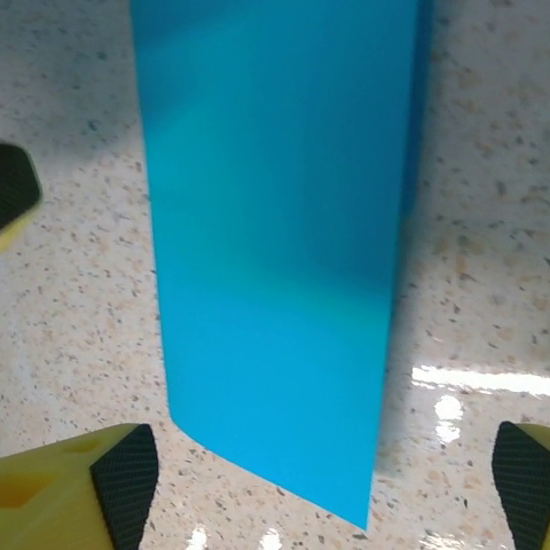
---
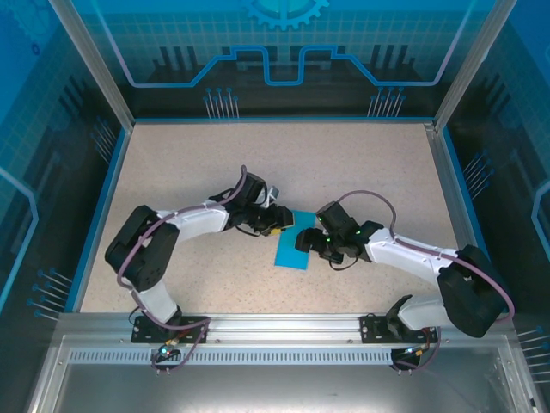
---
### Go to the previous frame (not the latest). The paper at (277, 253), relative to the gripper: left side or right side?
left

